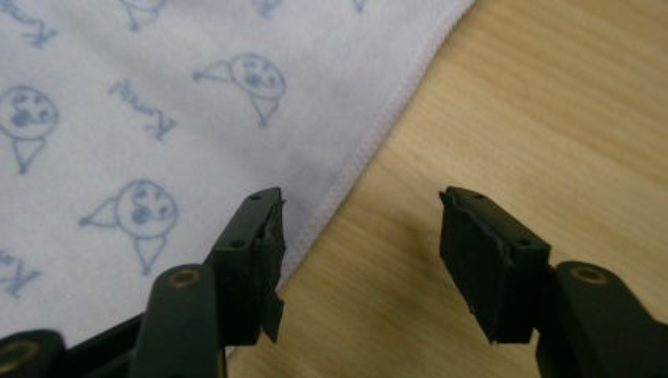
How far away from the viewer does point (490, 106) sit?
0.133 meters

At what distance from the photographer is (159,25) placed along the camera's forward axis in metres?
0.130

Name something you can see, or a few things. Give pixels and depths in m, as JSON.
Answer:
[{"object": "towel", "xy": [158, 118], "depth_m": 0.113}]

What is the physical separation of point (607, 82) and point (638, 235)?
6.0 centimetres

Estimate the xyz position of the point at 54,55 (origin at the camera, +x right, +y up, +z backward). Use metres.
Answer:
(-0.093, 0.044, -0.114)

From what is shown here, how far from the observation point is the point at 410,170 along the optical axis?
0.128 m

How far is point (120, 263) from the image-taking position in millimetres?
104

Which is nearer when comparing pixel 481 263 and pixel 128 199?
pixel 481 263

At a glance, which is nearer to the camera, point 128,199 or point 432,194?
point 128,199

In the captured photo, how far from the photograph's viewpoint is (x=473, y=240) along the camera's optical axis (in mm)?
80

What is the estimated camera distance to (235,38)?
131 mm

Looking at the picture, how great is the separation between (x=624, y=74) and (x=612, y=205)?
0.174 ft

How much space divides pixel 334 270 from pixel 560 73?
117 millimetres

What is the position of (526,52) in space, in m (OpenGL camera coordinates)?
(0.077, 0.054, -0.136)

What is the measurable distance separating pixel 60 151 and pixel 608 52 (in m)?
0.205

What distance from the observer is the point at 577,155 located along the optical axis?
132mm

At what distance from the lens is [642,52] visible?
5.40 inches

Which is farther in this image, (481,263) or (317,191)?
(317,191)
